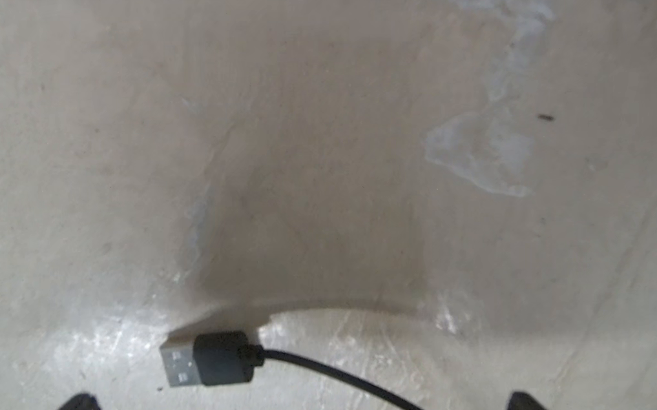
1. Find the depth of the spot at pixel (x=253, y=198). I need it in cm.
12.3 cm from the camera.
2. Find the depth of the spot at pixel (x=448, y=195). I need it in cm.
12.7 cm from the camera.
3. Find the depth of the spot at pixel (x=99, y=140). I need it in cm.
11.7 cm from the camera.
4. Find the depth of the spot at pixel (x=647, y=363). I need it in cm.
14.1 cm from the camera.
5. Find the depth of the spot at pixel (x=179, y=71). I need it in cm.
11.5 cm from the camera.
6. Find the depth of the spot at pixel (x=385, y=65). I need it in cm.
11.8 cm from the camera.
